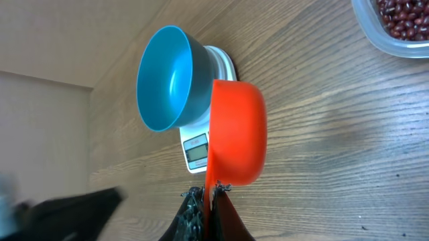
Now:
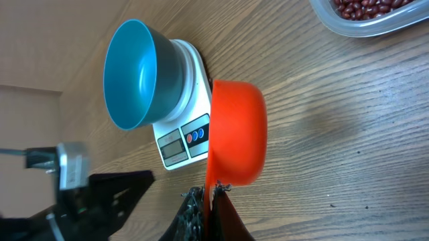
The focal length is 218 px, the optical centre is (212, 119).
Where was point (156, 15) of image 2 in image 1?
[190, 21]
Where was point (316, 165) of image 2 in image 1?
[348, 184]
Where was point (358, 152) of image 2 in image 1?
[398, 175]
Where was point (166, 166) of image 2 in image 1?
[190, 169]
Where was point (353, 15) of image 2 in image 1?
[404, 34]
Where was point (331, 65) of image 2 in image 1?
[372, 82]
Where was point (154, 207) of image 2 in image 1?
[174, 208]
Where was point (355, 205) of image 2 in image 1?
[390, 231]
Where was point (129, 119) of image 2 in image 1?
[159, 120]
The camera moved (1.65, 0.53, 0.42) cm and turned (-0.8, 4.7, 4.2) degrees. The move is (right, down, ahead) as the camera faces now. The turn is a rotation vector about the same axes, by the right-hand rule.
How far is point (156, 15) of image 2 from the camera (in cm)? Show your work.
In image 1: (190, 21)
Lens distortion: small
Corrected for the turn = (190, 21) rotated by (0.8, -4.7, -4.2) degrees = (164, 19)
Disparity in x = 164 - 156 = 8 px, too small to triangulate
Depth ≈ 45.8 cm
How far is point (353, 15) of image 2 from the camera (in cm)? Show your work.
In image 1: (404, 34)
Lens distortion: small
Corrected for the turn = (404, 34) rotated by (0.8, -4.7, -4.2) degrees = (369, 24)
Disparity in x = 369 - 353 = 16 px
Pixels from centre = 369 - 212 = 157 px
Depth = (focal length · move right - pixels from centre · move ahead) / disparity = (218 · 1.65 - 157 · 0.42) / 16 = (359.7 - 65.94) / 16 = 293.76 / 16 = 18.4 cm
